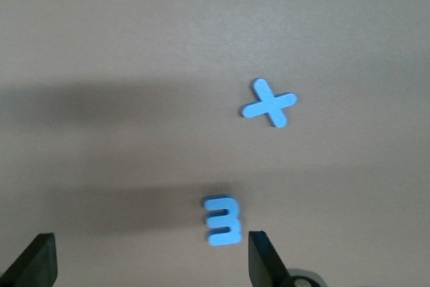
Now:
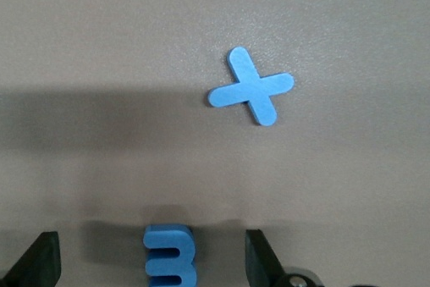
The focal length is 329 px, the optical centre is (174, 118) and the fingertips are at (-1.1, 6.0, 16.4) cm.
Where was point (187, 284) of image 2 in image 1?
[235, 231]
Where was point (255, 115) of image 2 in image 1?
[272, 121]
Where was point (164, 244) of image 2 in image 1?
[218, 207]
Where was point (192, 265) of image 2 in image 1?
[237, 218]
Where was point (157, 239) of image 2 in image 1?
[213, 204]
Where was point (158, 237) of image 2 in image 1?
[214, 203]
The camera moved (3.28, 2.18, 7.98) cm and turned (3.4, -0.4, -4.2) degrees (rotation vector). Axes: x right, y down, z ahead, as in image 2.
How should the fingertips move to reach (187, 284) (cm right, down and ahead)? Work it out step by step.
In image 1: (235, 231)
Lens distortion: small
Without the rotation = (235, 231) rotated by (-3.4, 0.4, 4.2) degrees = (229, 258)
Parallax in x = 229 - 187 = 42 px
Pixels from centre = 229 - 174 = 55 px
Depth = (focal length * move right - pixels from centre * move ahead) / parallax = (329 * 3.28 - 55 * 7.98) / 42 = (1079.12 - 438.9) / 42 = 640.22 / 42 = 15.2 cm
Right of the camera = (x - centre x) * depth / focal length = (187 - 174) * 15.2 / 329 = 0.6 cm
Down from the camera = (y - centre y) * depth / focal length = (284 - 118) * 15.2 / 329 = 7.7 cm
From the fingertips = (right, down, depth) - fingertips = (0.6, 7.7, 15.2) - (-1.1, 6.0, 16.4) = (1.7, 1.7, -1.2) cm
Would the fingertips close on that exact spot? maybe
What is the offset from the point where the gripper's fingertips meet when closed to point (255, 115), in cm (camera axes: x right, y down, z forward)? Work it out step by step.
In image 1: (272, 121)
Lens distortion: small
Without the rotation = (272, 121) rotated by (-3.4, 0.4, 4.2) degrees = (274, 148)
Parallax in y = 148 - 115 = 33 px
Pixels from centre = 148 - 118 = 30 px
Depth = (focal length * move down - pixels from centre * move ahead) / parallax = (329 * 2.18 - 30 * 7.98) / 33 = (717.22 - 239.4) / 33 = 477.82 / 33 = 14.5 cm
Right of the camera = (x - centre x) * depth / focal length = (255 - 174) * 14.5 / 329 = 3.6 cm
Down from the camera = (y - centre y) * depth / focal length = (115 - 118) * 14.5 / 329 = -0.1 cm
From the fingertips = (right, down, depth) - fingertips = (3.6, -0.1, 14.5) - (-1.1, 6.0, 16.4) = (4.7, -6.1, -1.9) cm
Would the fingertips close on that exact spot? no
